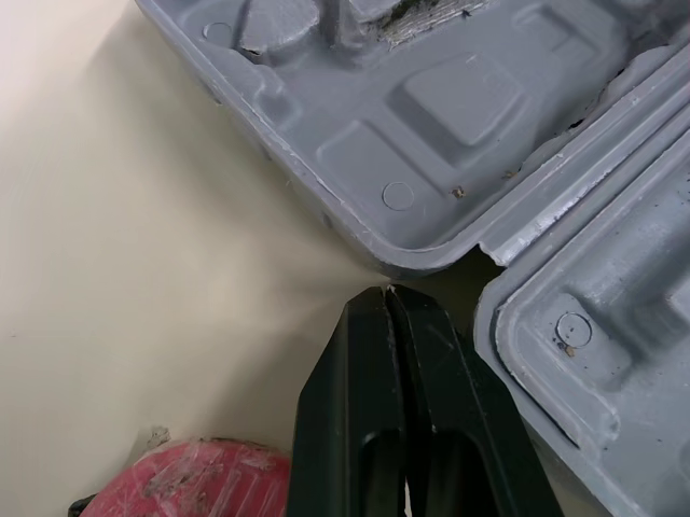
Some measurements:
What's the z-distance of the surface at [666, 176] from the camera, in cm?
9.3cm.
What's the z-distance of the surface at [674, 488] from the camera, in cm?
7.9cm.
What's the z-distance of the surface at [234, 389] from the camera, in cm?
9.2cm.
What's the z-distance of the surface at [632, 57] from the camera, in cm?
11.8cm.
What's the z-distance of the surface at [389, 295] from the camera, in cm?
8.4cm.
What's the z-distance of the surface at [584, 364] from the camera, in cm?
8.5cm.
